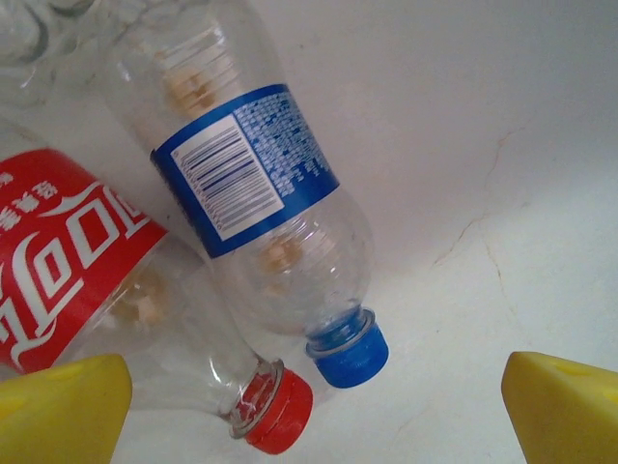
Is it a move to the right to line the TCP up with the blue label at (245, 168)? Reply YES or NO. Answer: NO
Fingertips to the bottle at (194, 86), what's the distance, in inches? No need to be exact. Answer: Close to 4 inches.
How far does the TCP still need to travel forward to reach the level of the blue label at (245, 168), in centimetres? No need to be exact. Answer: 5 centimetres along the approach axis.
